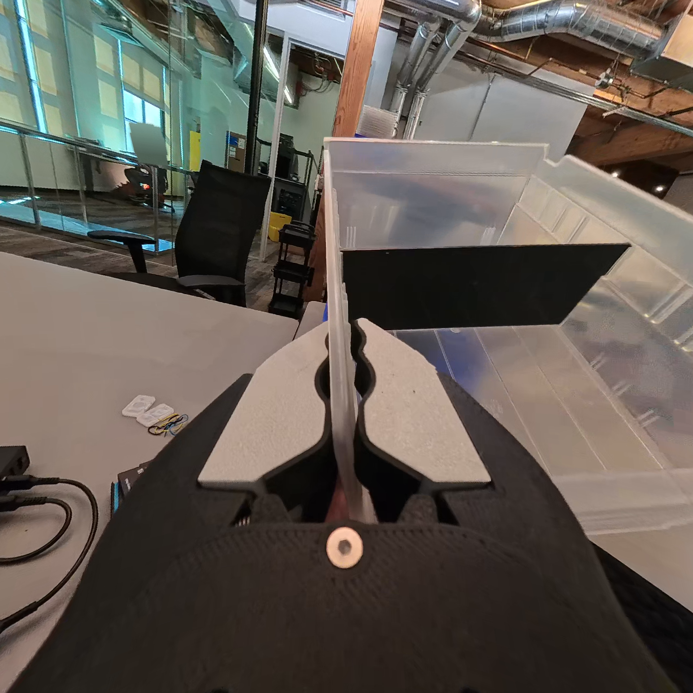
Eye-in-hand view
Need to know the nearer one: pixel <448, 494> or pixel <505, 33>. Pixel <448, 494>
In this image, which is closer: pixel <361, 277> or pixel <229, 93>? Pixel <361, 277>
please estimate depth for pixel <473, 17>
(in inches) 89.9 inches
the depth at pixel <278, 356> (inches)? 4.0 inches
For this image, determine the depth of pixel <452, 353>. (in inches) 9.4 inches
